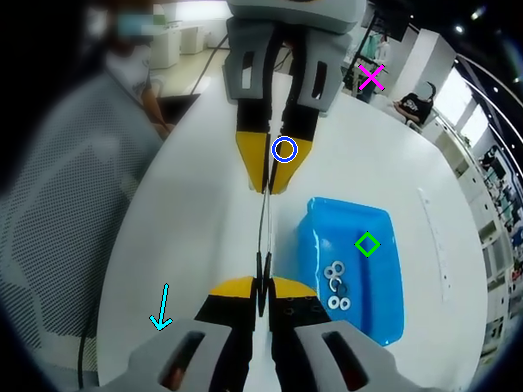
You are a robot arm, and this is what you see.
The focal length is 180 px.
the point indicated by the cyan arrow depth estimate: 13 cm
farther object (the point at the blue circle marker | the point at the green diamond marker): the point at the green diamond marker
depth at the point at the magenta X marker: 151 cm
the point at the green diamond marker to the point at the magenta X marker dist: 226 cm
